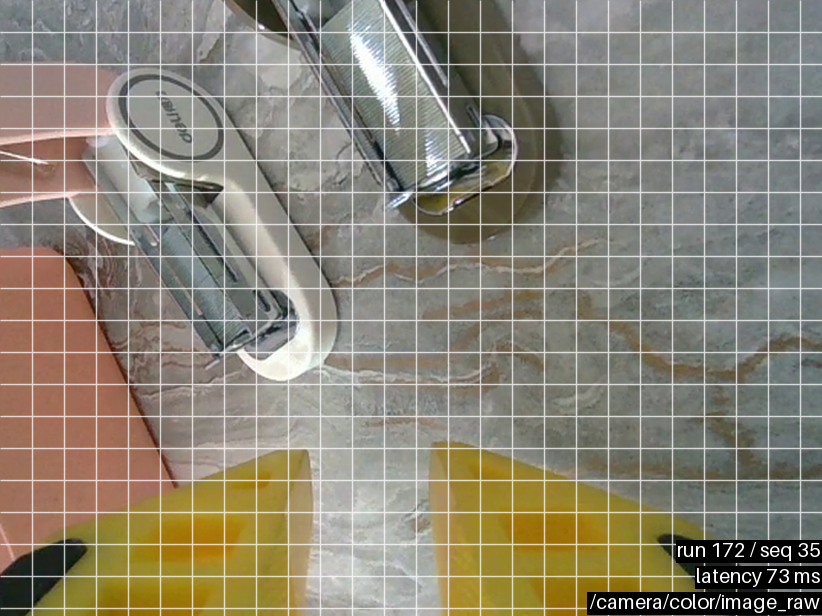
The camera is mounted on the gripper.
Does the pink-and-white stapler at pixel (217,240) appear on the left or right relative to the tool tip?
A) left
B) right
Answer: A
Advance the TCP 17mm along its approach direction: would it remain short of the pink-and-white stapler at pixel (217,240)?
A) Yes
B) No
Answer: A
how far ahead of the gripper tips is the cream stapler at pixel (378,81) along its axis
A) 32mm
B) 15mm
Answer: B
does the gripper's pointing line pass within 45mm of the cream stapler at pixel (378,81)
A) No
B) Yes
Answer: A
